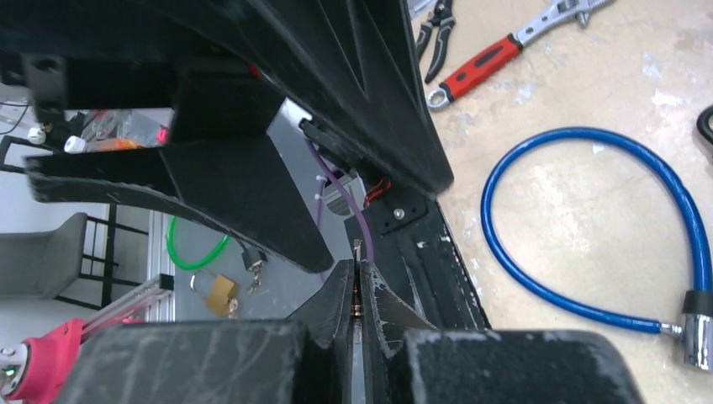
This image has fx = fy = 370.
Give me the depth of the point at (562, 232). Give it in cm. Round it. approx. 37 centimeters
How far is the point at (363, 172) from me, looking through this camera in cm? Round it. approx. 48 centimeters
Can you tell how far the point at (525, 251) is from the camera in cm? Round it. approx. 38 centimeters
Say the depth of the point at (676, 225). Give it in cm. Round it. approx. 32 centimeters
